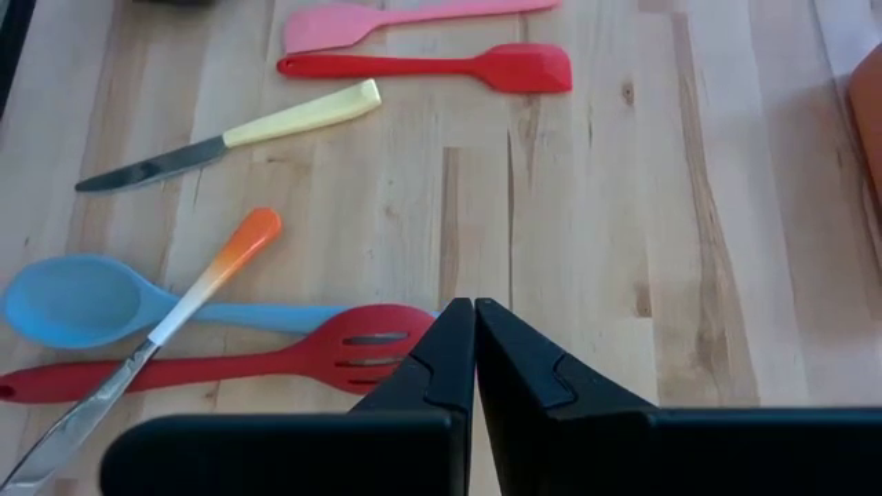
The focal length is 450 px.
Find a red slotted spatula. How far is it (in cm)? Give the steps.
Position in the image: (521, 68)
Endpoints: (277, 67), (569, 67)
Apparent span = 569 - 277 = 292 px
Physical span ~ 20.7 cm
Distance = focal length * physical span / apparent span = 450 * 20.7 / 292 = 31.9 cm
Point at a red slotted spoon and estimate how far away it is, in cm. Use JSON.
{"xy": [347, 356], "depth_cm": 25.2}
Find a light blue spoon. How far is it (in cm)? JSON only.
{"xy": [80, 301], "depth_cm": 27.2}
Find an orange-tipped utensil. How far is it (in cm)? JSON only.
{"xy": [57, 447], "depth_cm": 24.8}
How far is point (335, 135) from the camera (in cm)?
31.0
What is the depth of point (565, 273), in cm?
28.3
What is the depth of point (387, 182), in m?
0.301
